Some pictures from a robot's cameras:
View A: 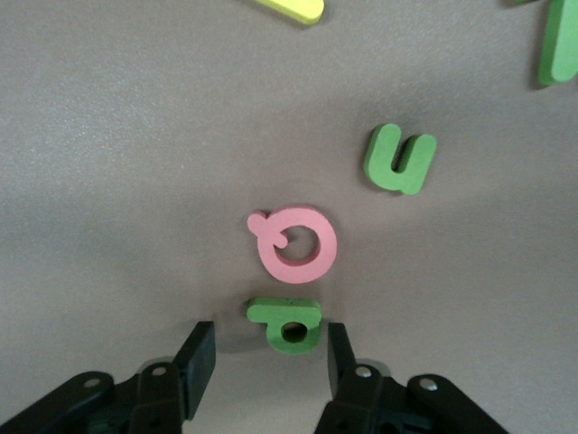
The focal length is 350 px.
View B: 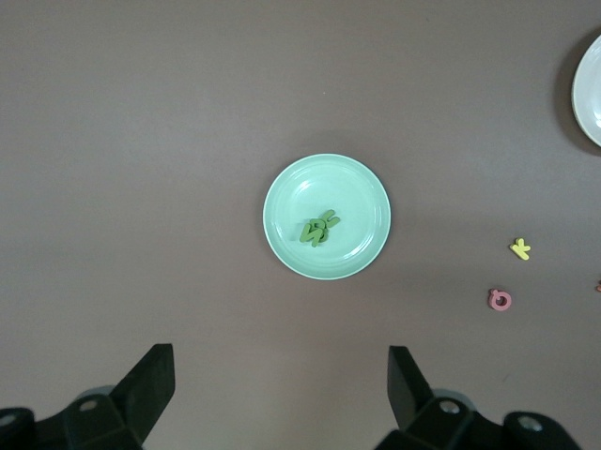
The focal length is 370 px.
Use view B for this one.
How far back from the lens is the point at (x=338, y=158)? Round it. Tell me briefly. Approximately 22 in.
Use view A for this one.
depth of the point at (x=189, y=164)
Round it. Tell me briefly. About 6 in from the camera.
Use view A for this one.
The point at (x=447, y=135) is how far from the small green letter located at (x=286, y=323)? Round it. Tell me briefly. 4 in
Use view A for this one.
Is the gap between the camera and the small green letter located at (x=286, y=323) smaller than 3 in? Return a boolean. False
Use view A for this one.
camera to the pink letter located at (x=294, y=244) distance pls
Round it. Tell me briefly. I'd estimate 6 in.
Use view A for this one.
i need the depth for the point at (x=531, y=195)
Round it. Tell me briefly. Its depth is about 6 in.
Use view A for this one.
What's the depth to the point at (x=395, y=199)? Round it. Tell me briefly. Around 6 in.
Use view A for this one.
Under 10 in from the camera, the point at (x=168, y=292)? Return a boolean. True
